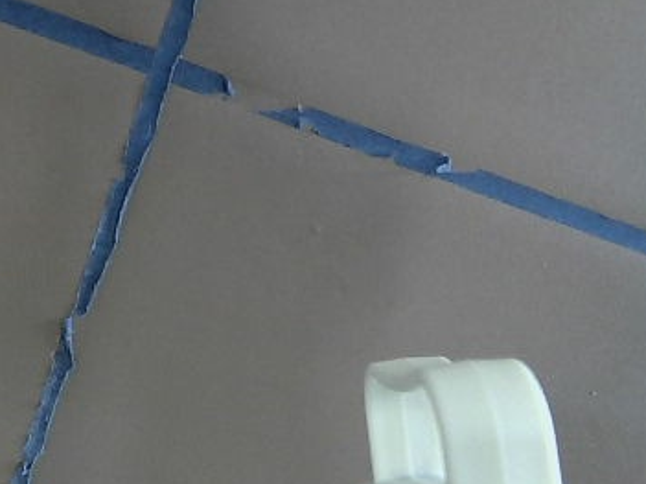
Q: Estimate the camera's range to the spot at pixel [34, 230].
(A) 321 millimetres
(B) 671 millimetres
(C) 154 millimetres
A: A
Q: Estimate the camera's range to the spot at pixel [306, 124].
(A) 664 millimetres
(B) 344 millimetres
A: B
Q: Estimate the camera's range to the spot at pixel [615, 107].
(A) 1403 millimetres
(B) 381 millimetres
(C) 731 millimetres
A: B
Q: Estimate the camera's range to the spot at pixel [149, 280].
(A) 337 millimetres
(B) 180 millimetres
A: A
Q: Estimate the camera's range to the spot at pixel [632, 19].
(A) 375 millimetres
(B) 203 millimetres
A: A
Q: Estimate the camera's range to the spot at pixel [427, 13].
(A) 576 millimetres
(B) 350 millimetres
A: B
